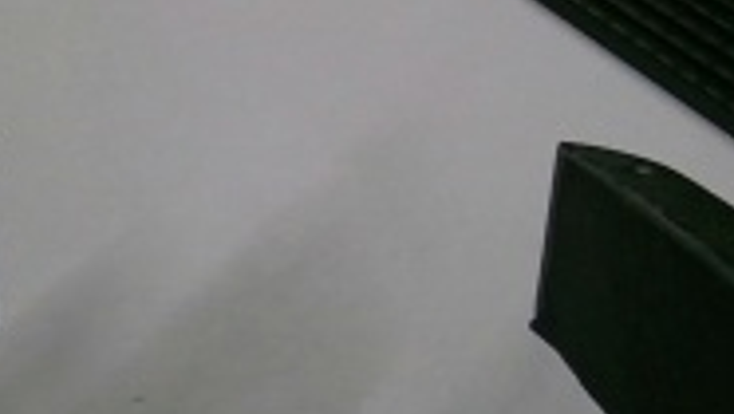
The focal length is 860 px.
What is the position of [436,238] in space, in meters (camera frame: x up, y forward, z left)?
(-0.005, 0.140, -0.010)

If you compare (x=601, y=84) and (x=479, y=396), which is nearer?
(x=479, y=396)

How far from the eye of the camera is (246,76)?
0.144m

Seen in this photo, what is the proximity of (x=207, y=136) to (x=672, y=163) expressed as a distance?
0.267ft

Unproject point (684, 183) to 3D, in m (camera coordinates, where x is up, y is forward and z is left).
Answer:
(0.003, 0.096, -0.032)

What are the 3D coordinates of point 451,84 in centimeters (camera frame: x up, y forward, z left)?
(2.2, 15.6, -1.4)

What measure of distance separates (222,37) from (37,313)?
0.059 m

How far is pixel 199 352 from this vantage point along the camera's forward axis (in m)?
0.121

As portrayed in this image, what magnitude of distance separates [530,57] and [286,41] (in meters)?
0.046

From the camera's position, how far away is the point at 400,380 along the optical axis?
12.8 cm

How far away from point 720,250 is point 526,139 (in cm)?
7.5

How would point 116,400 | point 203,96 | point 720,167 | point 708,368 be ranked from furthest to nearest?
point 720,167 → point 203,96 → point 116,400 → point 708,368

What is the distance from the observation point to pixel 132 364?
0.385ft

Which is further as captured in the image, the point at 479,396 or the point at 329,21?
the point at 329,21

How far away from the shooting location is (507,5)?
0.168 metres

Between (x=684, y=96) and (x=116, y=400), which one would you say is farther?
(x=684, y=96)

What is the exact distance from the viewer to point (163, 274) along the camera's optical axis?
0.408 ft

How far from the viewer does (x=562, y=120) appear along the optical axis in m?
0.159

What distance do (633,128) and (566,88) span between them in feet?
0.043

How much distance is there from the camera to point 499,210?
146 millimetres

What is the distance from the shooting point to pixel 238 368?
0.121 metres

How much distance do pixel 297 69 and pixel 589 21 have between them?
5.7 centimetres

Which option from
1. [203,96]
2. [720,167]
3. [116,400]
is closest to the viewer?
[116,400]
